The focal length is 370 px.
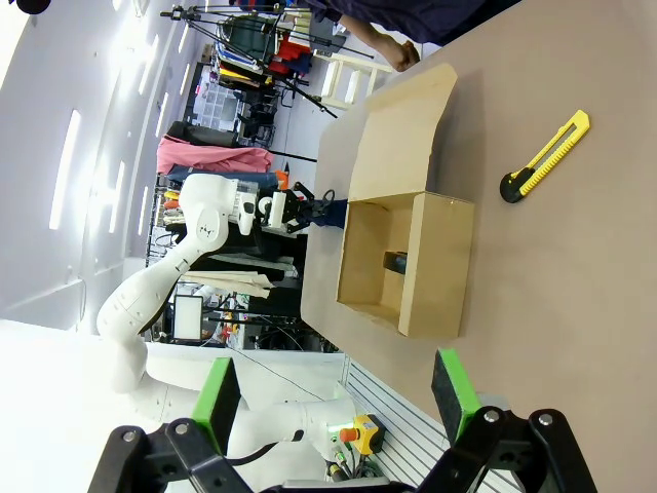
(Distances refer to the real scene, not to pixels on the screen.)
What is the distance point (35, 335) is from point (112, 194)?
11.947 feet

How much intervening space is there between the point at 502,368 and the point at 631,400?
173 mm

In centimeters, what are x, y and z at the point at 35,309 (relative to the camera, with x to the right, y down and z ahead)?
(-253.1, 47.1, 246.0)

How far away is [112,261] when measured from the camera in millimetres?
5086

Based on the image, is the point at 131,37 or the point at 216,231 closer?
the point at 216,231

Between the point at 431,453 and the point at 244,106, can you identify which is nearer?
the point at 431,453

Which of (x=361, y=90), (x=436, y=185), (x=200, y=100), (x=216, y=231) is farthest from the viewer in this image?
(x=200, y=100)

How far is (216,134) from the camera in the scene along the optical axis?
7.015 ft

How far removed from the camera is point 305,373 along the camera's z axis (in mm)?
1996

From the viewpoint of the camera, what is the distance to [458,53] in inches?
20.20

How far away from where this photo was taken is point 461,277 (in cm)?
46.8

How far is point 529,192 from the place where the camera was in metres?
0.381

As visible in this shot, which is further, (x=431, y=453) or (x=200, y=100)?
(x=200, y=100)

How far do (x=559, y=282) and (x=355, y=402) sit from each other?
801 mm

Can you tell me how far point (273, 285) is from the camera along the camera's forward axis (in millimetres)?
2311

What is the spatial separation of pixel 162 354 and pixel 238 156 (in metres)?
1.215

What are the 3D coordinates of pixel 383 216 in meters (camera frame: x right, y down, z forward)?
(0.098, -0.071, 0.677)

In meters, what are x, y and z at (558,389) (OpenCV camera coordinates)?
(0.232, 0.137, 0.310)

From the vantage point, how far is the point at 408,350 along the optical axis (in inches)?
22.92

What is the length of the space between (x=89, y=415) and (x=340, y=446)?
3.789 feet

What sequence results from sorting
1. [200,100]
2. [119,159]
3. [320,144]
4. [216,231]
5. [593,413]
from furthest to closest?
[200,100], [119,159], [320,144], [216,231], [593,413]

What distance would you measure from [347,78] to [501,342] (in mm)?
3171

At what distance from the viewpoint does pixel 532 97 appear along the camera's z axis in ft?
1.228
